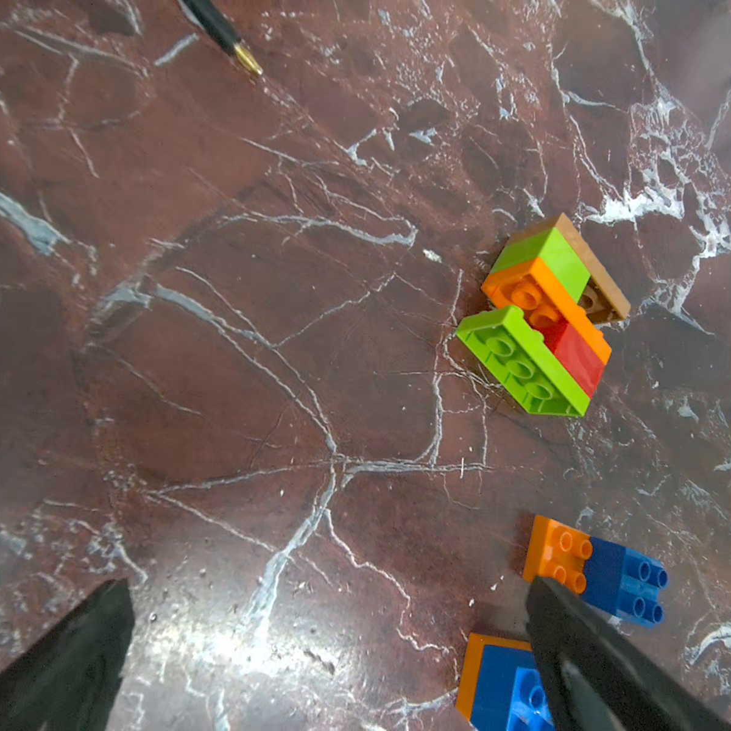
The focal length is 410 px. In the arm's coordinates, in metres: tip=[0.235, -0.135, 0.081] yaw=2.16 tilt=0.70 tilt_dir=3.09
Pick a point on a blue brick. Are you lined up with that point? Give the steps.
Blue brick: pixel (627, 580)
Going straight down, the gripper lands at: (245, 518)
Offset right in the image ≈ 0.185 m
Offset up in the image ≈ -0.043 m
Image right, in the arm's axes = (cos(yaw), sin(yaw)) = (cos(2.16), sin(2.16)) = (-0.556, 0.831)
Image up, in the arm's axes = (-sin(yaw), cos(yaw)) = (-0.831, -0.556)
Move = offset right × image right + offset up × image up = 0.185 × (-0.556, 0.831) + (-0.043) × (-0.831, -0.556) = (-0.067, 0.178) m
Target = tip + move = (0.235, -0.135) + (-0.067, 0.178) = (0.168, 0.043) m
Length of the move = √((-0.067)² + 0.178²) = 0.190 m
Lined up (within 0.02 m)? 0.190 ≥ 0.02, so no
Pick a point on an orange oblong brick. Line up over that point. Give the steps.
Orange oblong brick: pixel (558, 546)
Going straight down, the gripper lands at: (245, 518)
Offset right in the image ≈ 0.156 m
Offset up in the image ≈ -0.029 m
Image right, in the arm's axes = (cos(yaw), sin(yaw)) = (cos(2.16), sin(2.16)) = (-0.556, 0.831)
Image up, in the arm's axes = (-sin(yaw), cos(yaw)) = (-0.831, -0.556)
Move = offset right × image right + offset up × image up = 0.156 × (-0.556, 0.831) + (-0.029) × (-0.831, -0.556) = (-0.063, 0.146) m
Target = tip + move = (0.235, -0.135) + (-0.063, 0.146) = (0.172, 0.011) m
Length of the move = √((-0.063)² + 0.146²) = 0.159 m
Lined up to begin with (within 0.02 m)? 0.159 ≥ 0.02, so no
